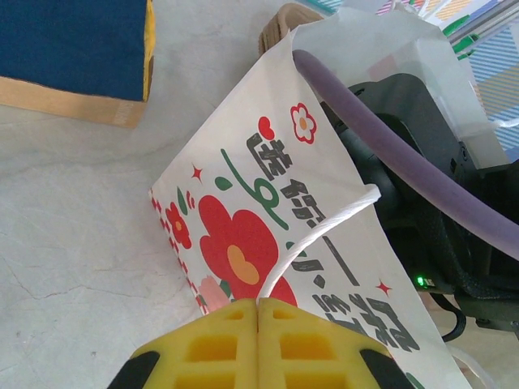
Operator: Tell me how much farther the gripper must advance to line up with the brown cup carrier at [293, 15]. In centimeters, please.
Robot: 41.1
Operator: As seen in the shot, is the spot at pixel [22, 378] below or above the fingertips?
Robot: Below
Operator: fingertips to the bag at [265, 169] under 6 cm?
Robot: No
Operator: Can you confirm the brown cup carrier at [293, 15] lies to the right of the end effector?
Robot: Yes
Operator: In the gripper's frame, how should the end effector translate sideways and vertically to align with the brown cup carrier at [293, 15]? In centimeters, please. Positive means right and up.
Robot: 5.1, 10.3
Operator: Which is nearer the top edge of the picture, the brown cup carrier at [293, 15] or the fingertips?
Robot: The brown cup carrier at [293, 15]
